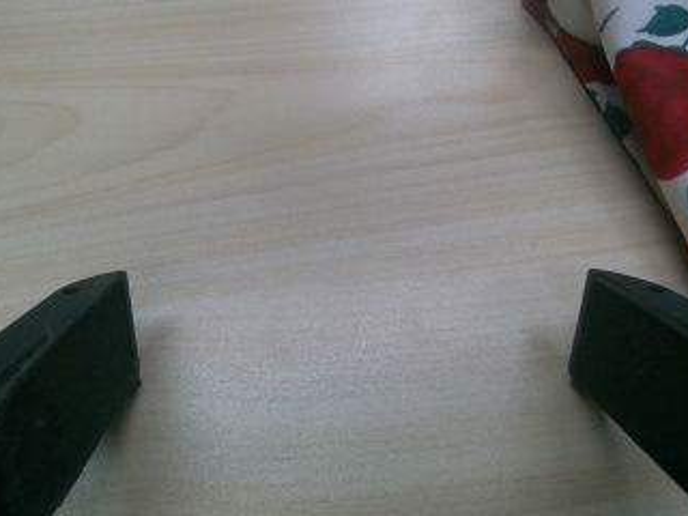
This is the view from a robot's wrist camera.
How far do you reckon the point at x=495, y=256 is from the point at x=588, y=205? A rough figure will do. A string stretched from the point at x=495, y=256 to the point at x=588, y=205 would measure 3 cm.
What depth would a depth sensor at the camera report for the point at x=495, y=256? A rough figure will do. The point at x=495, y=256 lies at roughly 11 cm from the camera.
Please tell me whether the point at x=588, y=205 or the point at x=381, y=450 is farther from the camera. In this photo, of the point at x=588, y=205 and the point at x=381, y=450, the more distant one is the point at x=588, y=205.
Ranking the point at x=175, y=312 and the point at x=357, y=84 by distance from the camera, which comes out farther? Of the point at x=175, y=312 and the point at x=357, y=84, the one farther from the camera is the point at x=357, y=84.
Could you estimate how far the point at x=261, y=433 is from the camera? A rough figure will do. The point at x=261, y=433 appears at a camera distance of 9 cm.
Estimate the distance from the camera to the point at x=435, y=398. A rough figure will do. The point at x=435, y=398 sits 10 cm from the camera.
